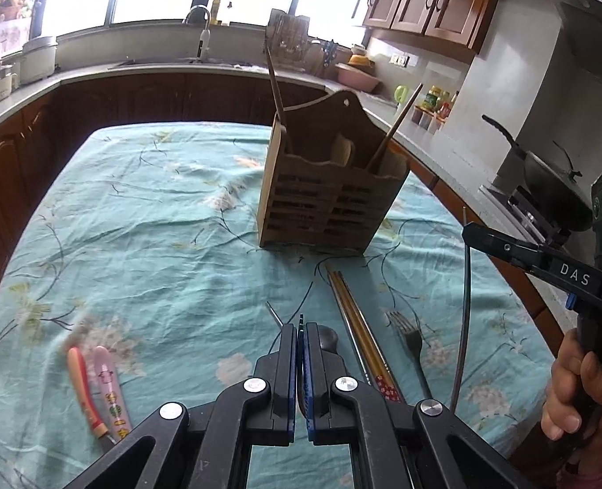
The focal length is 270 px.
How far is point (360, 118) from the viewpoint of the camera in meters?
0.312

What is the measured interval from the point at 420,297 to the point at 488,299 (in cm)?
15.3

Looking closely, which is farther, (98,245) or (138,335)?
(98,245)

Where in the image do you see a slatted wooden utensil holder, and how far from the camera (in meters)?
[330,198], 0.304 meters

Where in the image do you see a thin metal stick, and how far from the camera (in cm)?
[273, 313], 26.7 cm

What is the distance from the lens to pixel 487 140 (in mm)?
875

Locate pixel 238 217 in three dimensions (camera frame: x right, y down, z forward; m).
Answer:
(-0.084, -0.037, 0.369)

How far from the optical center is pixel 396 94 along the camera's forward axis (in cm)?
151.5

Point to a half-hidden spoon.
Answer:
[328, 339]

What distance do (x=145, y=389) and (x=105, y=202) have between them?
282 mm

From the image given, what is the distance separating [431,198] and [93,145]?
2.571 ft

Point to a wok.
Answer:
[546, 180]

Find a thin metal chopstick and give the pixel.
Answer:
(465, 313)

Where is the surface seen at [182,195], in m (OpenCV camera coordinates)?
(-0.171, -0.073, 0.379)

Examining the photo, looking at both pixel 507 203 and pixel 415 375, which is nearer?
pixel 415 375

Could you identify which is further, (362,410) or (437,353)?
(437,353)

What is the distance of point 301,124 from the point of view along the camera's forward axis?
0.999 ft

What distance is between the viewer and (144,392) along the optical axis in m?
0.170

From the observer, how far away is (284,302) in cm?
28.1

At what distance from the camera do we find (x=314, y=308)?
28.6cm

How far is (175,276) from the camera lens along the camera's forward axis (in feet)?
0.878

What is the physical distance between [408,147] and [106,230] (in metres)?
0.947
